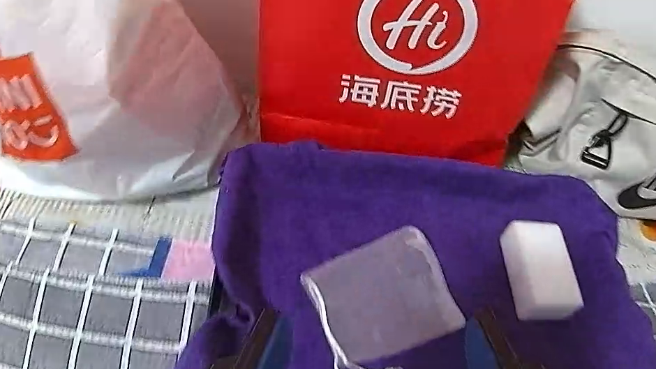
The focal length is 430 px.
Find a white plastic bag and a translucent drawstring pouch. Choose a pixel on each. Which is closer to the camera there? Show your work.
White plastic bag: at (57, 8), depth ≈ 16.2 cm
Translucent drawstring pouch: at (385, 294), depth ≈ 31.1 cm
Comparison: 16.2 < 31.1
Closer to the camera: white plastic bag
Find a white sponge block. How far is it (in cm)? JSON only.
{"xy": [542, 273], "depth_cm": 32.2}
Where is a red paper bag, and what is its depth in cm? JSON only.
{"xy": [420, 8], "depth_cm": 27.2}
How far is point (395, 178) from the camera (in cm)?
36.7
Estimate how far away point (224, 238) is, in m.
0.28
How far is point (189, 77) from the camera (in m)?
0.28
